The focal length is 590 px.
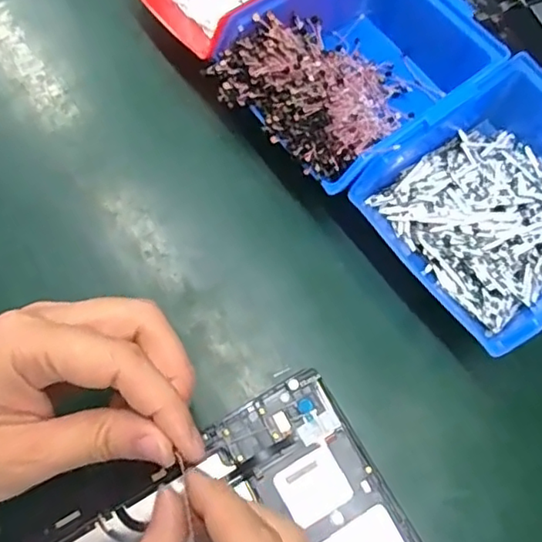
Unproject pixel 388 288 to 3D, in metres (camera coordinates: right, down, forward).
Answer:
(0.073, 0.011, 0.367)

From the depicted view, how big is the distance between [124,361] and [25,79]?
25.7 cm

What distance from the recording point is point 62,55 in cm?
40.3

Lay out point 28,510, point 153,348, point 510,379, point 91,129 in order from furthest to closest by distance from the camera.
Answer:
1. point 91,129
2. point 510,379
3. point 28,510
4. point 153,348

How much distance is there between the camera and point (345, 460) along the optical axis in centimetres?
31.4

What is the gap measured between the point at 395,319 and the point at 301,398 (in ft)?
0.266

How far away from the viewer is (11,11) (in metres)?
0.413

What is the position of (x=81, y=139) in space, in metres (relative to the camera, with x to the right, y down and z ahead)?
(-0.123, -0.086, 0.382)

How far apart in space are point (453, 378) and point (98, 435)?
0.205 meters

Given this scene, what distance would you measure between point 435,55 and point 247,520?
330mm

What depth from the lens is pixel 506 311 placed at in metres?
0.328

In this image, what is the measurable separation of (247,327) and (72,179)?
14.5 centimetres

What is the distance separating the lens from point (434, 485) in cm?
32.5

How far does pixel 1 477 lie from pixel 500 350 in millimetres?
236

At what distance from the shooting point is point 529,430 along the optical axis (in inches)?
13.43

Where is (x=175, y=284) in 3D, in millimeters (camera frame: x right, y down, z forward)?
(-57, 7, 357)

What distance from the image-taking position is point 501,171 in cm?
36.7

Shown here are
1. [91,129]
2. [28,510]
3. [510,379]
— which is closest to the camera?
[28,510]

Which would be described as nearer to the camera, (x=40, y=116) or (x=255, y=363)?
(x=255, y=363)

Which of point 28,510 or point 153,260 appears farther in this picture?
point 153,260

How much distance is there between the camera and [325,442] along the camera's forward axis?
0.316 m

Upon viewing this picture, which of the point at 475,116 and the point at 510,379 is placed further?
the point at 475,116

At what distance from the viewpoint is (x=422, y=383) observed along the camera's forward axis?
34.5 centimetres
